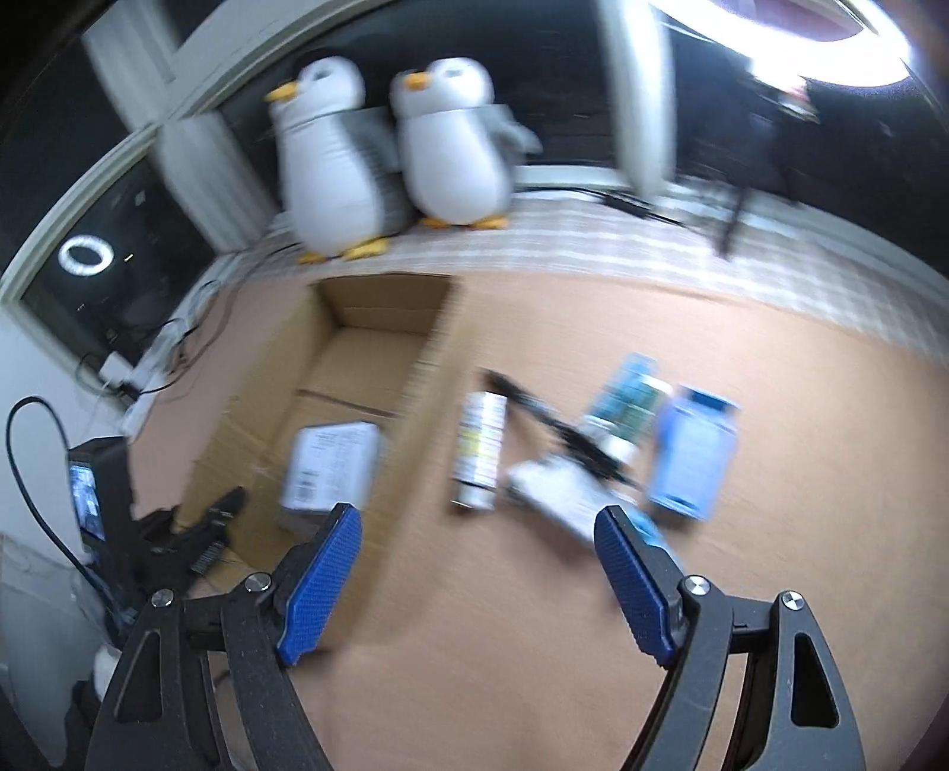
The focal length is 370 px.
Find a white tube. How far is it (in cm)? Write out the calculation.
Pixel: (478, 451)
Opposite edges: (457, 447), (500, 453)
Size in pixels = sqrt((500 - 457)^2 + (453 - 447)^2) = 43 px
Physical size ≈ 2.9 cm
Depth = focal length * physical size / size in pixels = 370 * 2.9 / 43 = 25.0 cm
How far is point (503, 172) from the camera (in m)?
0.330
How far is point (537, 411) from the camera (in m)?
0.233
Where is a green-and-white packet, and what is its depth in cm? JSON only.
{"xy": [637, 415], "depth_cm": 22.0}
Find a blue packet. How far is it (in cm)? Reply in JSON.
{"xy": [693, 454], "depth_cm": 19.2}
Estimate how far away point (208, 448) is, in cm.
24.1
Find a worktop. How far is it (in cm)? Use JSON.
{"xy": [770, 368], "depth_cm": 21.8}
